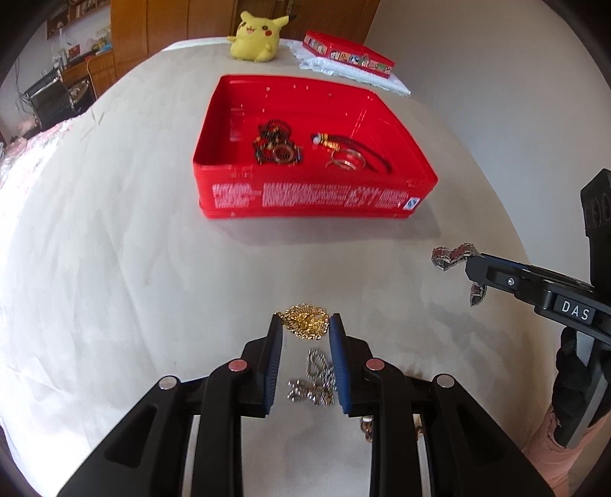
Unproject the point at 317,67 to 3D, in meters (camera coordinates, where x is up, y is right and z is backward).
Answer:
(0.521, 0.034, -0.474)

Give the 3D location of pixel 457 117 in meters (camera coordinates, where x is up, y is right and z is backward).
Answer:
(0.806, 0.861, -0.933)

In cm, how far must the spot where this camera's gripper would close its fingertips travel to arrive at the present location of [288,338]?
5.9

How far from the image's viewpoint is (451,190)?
338 mm

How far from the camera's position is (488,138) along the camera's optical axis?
77.7cm

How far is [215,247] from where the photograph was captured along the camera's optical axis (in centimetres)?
20.3

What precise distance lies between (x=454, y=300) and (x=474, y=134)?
46.45 inches

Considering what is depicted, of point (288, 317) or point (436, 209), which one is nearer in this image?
point (288, 317)

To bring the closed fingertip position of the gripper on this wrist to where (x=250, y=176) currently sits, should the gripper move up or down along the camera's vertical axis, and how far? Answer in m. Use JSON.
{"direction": "up", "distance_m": 0.102}

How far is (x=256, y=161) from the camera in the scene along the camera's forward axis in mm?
262

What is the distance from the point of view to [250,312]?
0.604 feet

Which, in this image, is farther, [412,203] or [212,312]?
[412,203]

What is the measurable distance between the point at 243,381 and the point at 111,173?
0.313 m

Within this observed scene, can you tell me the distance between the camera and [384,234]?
0.825ft

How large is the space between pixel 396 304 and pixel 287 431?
152 millimetres

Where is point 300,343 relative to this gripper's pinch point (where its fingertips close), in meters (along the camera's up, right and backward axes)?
(-0.032, -0.004, -0.051)

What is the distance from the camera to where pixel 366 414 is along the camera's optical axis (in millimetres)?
66

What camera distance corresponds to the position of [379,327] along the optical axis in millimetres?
201

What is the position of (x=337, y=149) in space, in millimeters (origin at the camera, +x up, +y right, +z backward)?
(157, 45, -303)

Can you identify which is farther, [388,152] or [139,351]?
[388,152]

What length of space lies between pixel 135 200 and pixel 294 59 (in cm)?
62.5

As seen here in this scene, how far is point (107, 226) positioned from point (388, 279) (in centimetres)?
30.5

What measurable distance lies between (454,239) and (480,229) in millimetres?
99

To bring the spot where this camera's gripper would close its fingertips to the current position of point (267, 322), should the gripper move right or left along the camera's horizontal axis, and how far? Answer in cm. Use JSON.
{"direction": "left", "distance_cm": 3.0}

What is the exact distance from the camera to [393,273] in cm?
23.1

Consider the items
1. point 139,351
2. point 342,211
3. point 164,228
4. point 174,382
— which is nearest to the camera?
point 174,382

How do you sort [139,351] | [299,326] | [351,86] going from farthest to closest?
[351,86] > [139,351] > [299,326]
